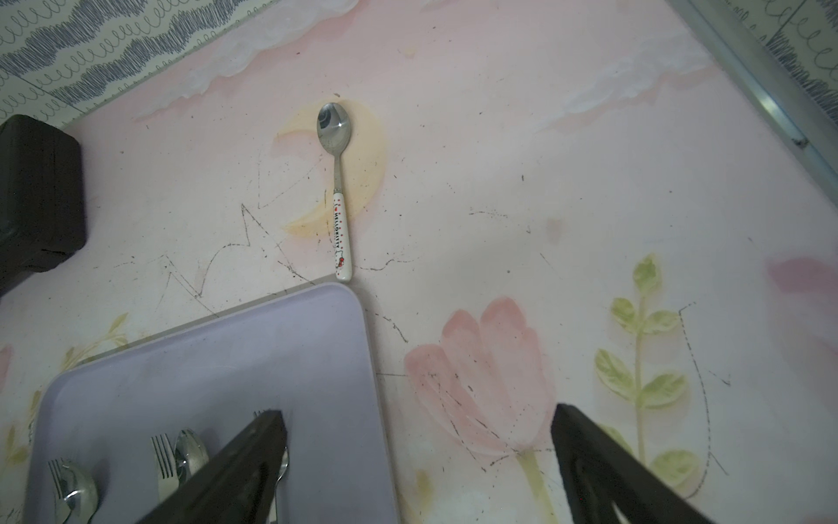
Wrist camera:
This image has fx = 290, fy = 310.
the spoon at pixel (x=190, y=450) vs the lilac tray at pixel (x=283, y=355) gripper proximity = lilac tray
